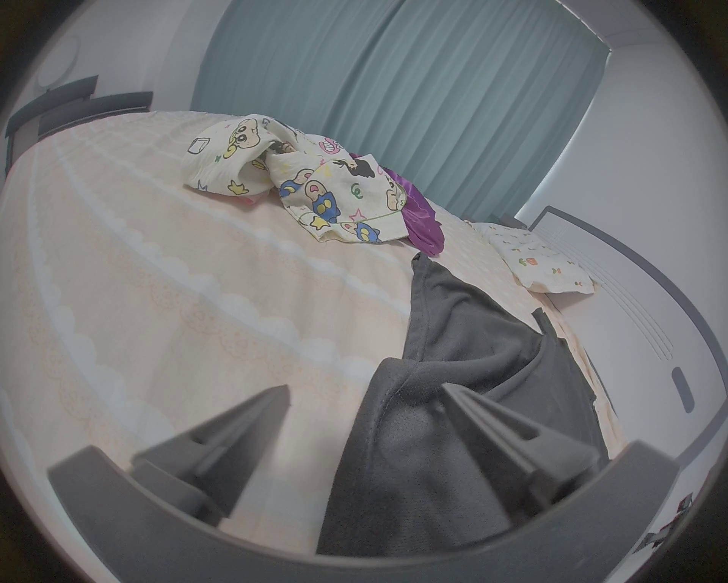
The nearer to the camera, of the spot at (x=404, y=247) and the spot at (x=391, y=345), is the spot at (x=391, y=345).
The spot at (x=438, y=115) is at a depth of 1017 mm.
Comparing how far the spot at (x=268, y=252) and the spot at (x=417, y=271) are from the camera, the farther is the spot at (x=417, y=271).
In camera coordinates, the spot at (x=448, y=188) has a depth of 1319 mm.
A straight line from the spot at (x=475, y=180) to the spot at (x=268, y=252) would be 1641 mm long.
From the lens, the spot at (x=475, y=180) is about 1238 mm away.
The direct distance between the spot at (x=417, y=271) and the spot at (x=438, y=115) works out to 1502 mm.
